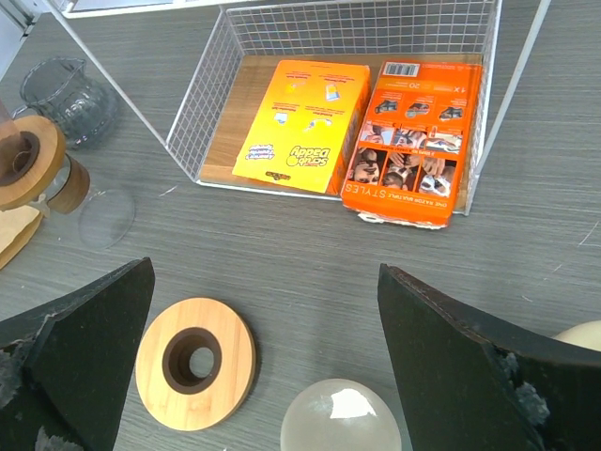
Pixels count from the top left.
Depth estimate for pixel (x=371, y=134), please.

~16.4 in

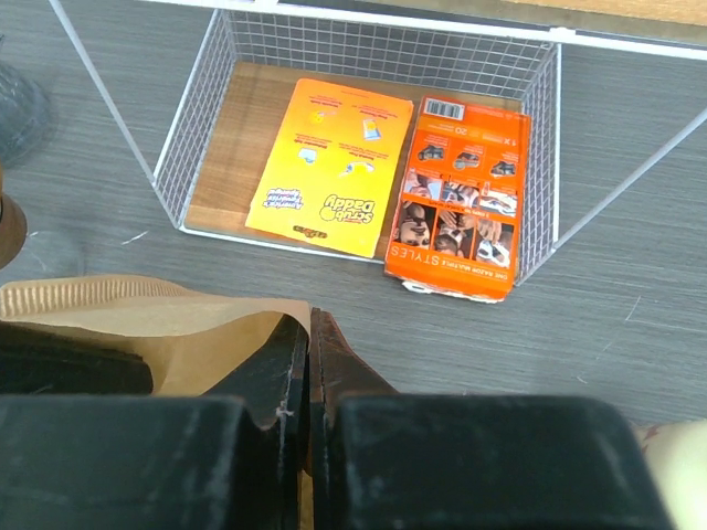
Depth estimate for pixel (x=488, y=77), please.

~19.2 in

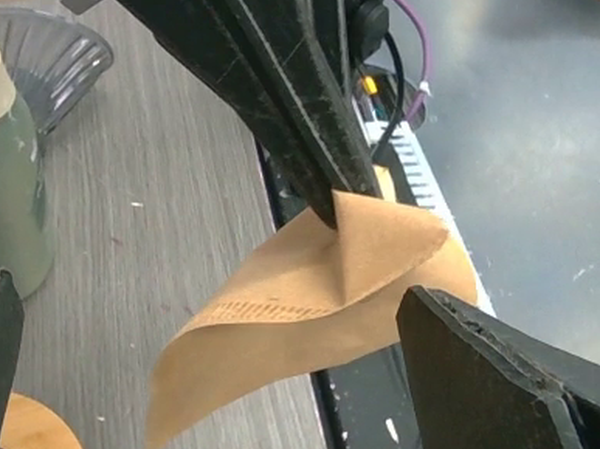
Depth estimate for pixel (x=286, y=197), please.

~20.0 in

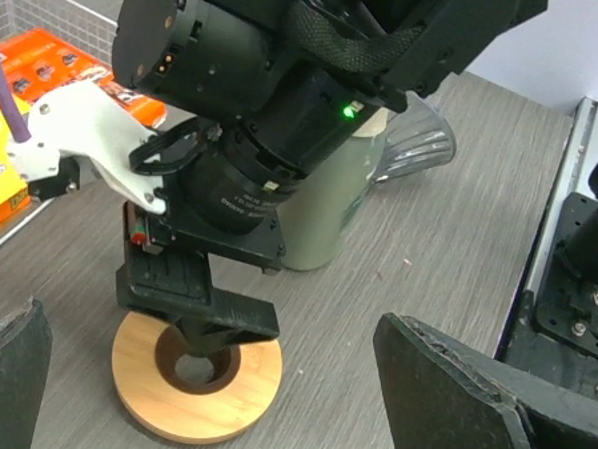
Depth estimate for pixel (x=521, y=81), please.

~31.7 in

